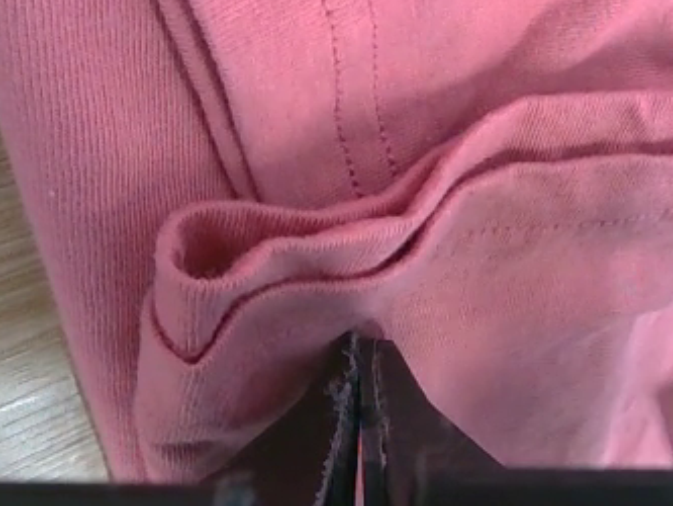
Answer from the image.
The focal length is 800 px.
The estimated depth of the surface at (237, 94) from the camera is 102 mm.
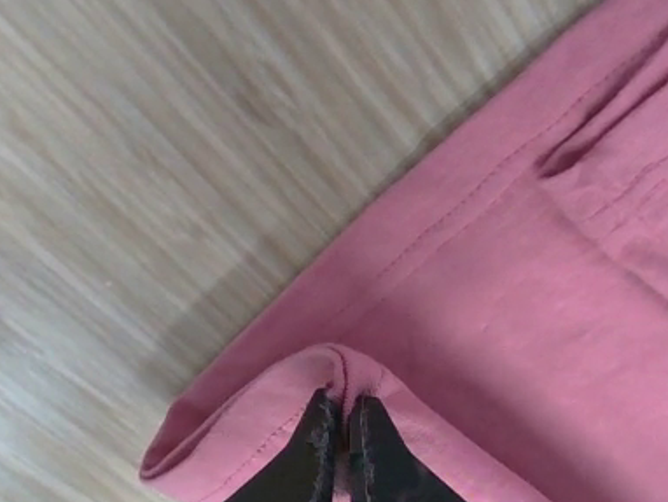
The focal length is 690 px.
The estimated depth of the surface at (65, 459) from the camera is 202 mm.
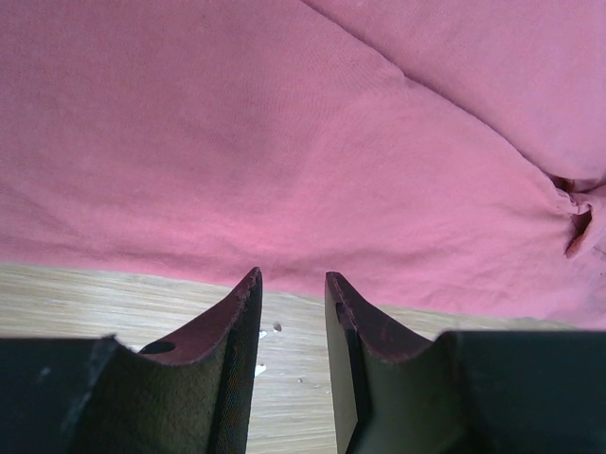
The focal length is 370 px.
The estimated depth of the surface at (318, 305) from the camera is 251 mm.
